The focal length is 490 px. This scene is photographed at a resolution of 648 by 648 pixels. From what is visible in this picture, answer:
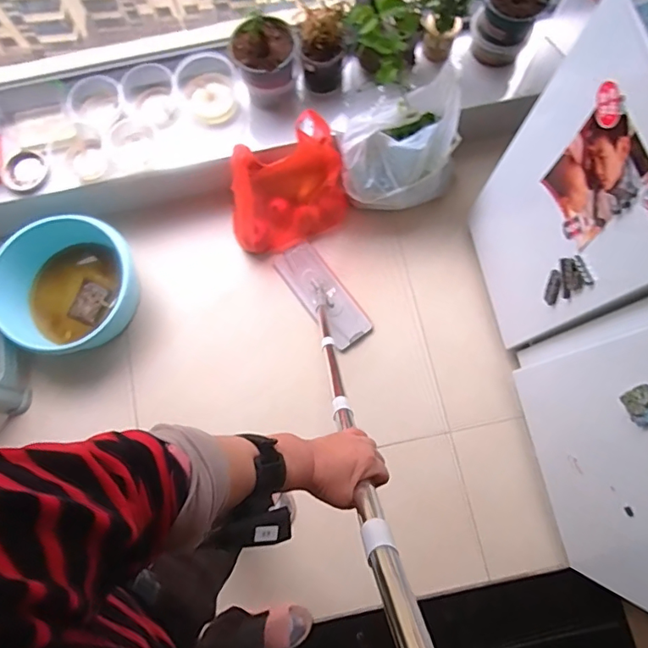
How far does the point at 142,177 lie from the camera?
144.8 cm

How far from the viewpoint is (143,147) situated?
1.42 metres

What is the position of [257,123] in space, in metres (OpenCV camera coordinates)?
(-0.196, -0.597, 1.438)

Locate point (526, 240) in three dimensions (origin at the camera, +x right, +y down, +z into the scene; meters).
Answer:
(0.496, -0.204, 1.213)

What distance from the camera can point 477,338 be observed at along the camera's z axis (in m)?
1.35

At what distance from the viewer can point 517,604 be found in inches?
47.58

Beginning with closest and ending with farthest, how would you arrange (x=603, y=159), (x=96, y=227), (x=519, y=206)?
1. (x=603, y=159)
2. (x=519, y=206)
3. (x=96, y=227)

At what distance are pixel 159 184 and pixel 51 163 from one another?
294 mm

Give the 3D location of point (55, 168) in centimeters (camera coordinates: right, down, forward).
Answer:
(-75.8, -44.0, 135.4)

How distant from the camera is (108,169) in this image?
1410 mm

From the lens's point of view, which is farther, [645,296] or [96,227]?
[96,227]

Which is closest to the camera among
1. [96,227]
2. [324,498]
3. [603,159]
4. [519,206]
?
[324,498]

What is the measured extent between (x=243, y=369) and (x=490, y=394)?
0.69 metres

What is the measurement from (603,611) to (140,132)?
1737 mm

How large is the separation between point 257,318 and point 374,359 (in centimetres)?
37.0

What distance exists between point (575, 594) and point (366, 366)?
2.403ft

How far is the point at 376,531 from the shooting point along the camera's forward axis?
44.1 centimetres

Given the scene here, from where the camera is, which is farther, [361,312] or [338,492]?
[361,312]

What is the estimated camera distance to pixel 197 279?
1503 millimetres

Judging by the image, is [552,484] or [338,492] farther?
[552,484]

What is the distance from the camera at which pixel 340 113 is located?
1531mm

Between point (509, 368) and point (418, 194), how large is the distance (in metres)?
0.53

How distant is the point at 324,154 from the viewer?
128.2cm
